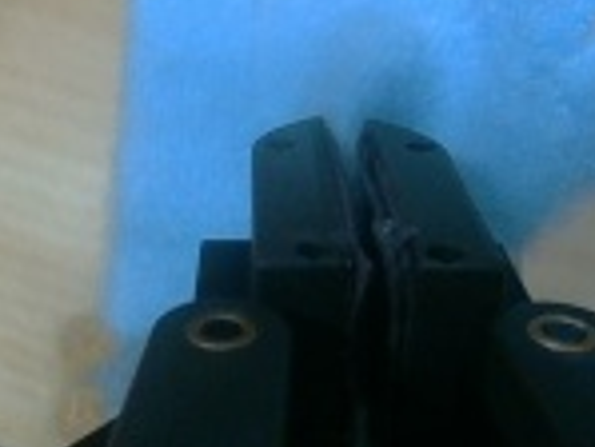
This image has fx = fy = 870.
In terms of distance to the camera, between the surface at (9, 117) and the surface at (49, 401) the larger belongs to the surface at (9, 117).
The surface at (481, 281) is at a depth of 7.6 cm.
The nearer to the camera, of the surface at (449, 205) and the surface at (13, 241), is the surface at (449, 205).
